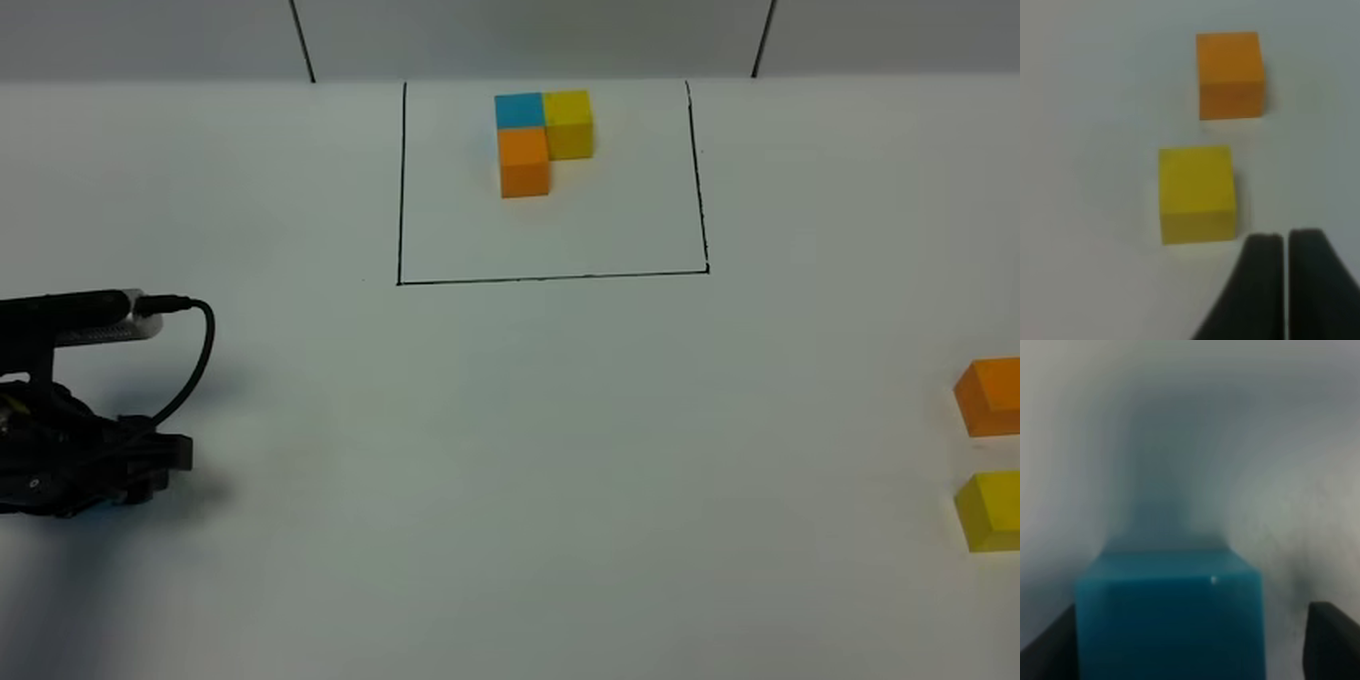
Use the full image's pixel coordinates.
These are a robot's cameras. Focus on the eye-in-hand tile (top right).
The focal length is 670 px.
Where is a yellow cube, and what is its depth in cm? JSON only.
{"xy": [1196, 193], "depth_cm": 35.7}
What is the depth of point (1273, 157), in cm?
42.3
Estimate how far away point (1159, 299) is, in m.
0.359
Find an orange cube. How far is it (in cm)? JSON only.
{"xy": [1230, 73], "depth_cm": 41.0}
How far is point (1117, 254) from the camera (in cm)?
37.3
